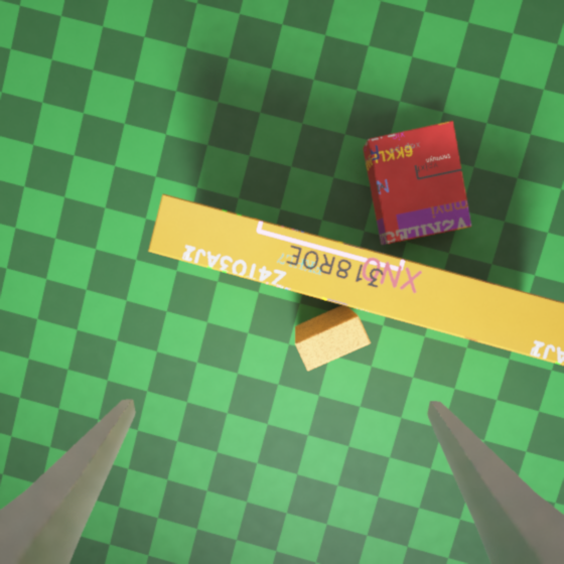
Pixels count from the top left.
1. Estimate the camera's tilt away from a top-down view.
4 deg.
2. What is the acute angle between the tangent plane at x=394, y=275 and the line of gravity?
90 deg.
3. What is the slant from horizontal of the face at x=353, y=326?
0 deg.
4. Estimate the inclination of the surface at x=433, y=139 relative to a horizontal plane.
0 deg.
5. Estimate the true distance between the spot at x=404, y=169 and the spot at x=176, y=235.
16 cm.
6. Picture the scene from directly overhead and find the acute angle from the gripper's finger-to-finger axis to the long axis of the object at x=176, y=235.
15 deg.
